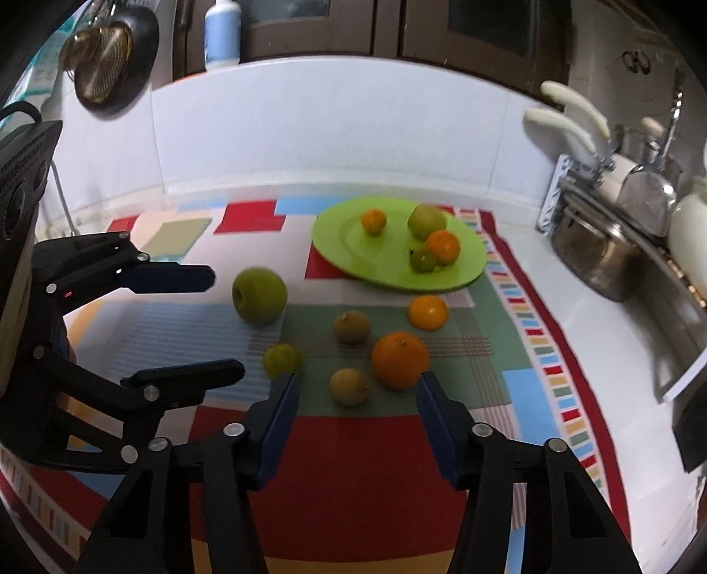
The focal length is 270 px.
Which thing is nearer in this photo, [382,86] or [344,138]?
[382,86]

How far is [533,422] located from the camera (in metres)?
0.170

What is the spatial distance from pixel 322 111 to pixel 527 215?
1.333ft

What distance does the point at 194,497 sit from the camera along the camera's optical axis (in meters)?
0.117

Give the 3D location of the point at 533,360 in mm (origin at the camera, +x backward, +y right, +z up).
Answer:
(-216, 166, -54)

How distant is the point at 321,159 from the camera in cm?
38.0

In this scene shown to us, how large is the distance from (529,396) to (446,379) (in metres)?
0.078

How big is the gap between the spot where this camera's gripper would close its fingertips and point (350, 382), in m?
0.043

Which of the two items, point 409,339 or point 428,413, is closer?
point 428,413

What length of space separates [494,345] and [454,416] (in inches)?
6.78

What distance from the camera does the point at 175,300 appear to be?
244 mm

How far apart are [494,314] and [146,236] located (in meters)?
0.516

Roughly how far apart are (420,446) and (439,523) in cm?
5.6

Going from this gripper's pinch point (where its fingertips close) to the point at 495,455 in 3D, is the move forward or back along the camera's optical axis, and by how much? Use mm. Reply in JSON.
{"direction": "back", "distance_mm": 67}

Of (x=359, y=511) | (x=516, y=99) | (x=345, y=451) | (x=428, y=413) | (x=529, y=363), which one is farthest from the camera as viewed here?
(x=516, y=99)

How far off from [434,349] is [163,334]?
25.0cm

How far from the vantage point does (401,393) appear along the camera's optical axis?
0.191 m

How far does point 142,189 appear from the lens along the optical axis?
370 mm

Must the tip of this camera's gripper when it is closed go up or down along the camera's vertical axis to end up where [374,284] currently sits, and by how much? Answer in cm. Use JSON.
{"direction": "up", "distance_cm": 5.6}

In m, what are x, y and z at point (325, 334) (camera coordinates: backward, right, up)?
(-0.229, -0.027, -0.026)

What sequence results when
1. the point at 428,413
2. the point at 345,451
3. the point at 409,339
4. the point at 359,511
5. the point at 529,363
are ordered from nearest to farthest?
the point at 428,413, the point at 359,511, the point at 345,451, the point at 409,339, the point at 529,363

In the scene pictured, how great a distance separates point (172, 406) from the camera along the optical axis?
0.297 ft

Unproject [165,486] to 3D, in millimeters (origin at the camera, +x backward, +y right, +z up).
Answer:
(-45, -50, -47)

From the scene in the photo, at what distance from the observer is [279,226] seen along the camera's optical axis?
0.364m

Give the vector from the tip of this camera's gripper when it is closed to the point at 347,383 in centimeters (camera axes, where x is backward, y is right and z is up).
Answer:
(-4.0, -0.7, -1.5)

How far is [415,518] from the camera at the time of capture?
0.124 metres
